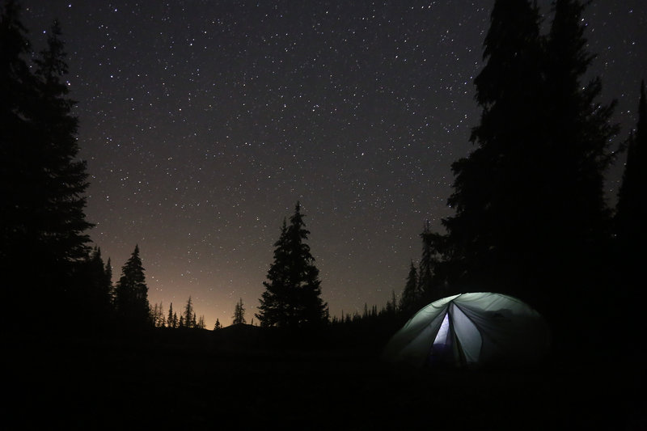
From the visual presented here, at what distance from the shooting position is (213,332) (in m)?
31.3

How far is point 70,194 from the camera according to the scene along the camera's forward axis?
60.0ft

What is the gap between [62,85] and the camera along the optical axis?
17406 mm

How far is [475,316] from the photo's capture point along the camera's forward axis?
845 cm

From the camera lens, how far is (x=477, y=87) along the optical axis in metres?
12.8

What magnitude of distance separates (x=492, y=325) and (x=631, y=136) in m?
32.0

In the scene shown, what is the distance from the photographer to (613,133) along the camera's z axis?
44.0 feet

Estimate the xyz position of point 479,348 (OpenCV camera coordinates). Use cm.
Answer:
(372, 315, 799)

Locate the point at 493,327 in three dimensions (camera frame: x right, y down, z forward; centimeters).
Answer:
(415, 274, 819)

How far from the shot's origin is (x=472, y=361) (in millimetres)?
7879

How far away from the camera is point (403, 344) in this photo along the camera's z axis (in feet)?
29.5

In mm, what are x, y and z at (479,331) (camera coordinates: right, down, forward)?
(3824, 2840, 8258)

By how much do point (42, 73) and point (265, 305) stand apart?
19.0m

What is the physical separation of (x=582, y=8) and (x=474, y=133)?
22.4 feet

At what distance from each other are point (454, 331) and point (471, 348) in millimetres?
553

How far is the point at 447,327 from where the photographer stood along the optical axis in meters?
8.65
